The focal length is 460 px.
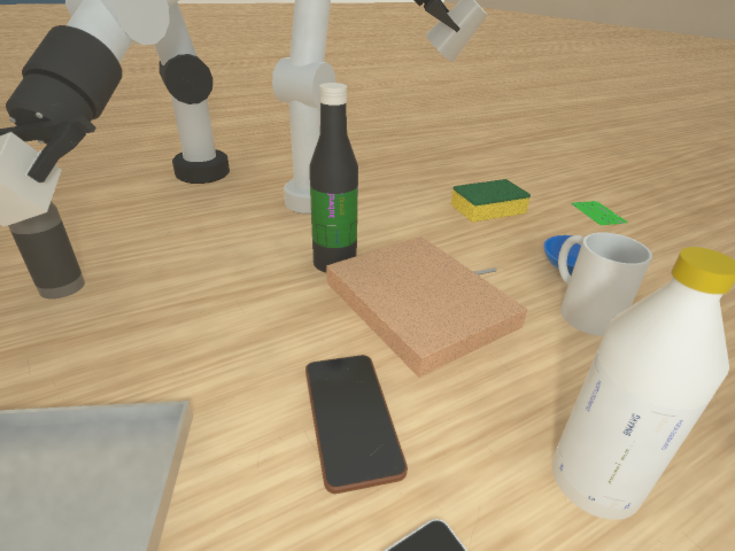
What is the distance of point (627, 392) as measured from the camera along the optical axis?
0.292 metres

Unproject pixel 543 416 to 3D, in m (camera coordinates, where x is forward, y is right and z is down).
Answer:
(0.432, 0.164, 0.131)

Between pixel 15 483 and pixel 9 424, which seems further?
pixel 9 424

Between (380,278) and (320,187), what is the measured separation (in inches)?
5.12

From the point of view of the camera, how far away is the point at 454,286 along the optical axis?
0.552 meters

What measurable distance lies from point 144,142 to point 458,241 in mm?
749

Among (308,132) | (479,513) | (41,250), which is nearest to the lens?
(479,513)

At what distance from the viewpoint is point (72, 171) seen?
877 mm

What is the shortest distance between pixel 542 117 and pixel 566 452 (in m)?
1.153

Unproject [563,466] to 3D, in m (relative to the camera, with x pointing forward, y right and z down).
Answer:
(0.364, 0.154, 0.150)

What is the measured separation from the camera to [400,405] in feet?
1.432

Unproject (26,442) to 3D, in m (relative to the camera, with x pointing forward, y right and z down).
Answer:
(0.388, -0.286, 0.140)

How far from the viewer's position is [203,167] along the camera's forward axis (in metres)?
0.831

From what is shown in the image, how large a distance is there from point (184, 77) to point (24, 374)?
20.26 inches

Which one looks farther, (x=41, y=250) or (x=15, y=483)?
(x=41, y=250)

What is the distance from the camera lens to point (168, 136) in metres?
1.067

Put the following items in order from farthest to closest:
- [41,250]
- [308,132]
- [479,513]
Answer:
[308,132]
[41,250]
[479,513]

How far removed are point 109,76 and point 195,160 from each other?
16.89 inches

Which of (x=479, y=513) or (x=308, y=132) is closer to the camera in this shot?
(x=479, y=513)

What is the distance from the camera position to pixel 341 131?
529mm

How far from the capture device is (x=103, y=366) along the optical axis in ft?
1.530

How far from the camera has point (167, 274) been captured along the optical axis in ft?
1.980

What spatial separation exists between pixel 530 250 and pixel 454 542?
0.458 meters
